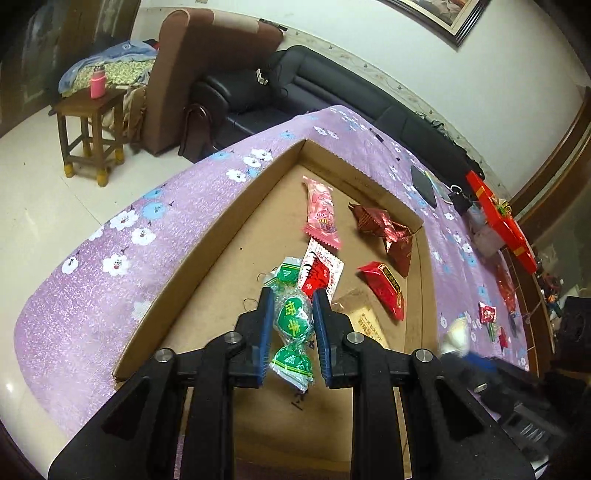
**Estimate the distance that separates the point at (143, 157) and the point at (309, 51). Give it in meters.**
around 1.367 meters

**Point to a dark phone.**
(423, 185)

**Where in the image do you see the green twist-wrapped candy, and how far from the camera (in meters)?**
(292, 320), 0.110 meters

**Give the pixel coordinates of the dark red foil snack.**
(384, 231)

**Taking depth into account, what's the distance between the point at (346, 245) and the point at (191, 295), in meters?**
around 0.163 meters

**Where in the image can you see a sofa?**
(332, 89)

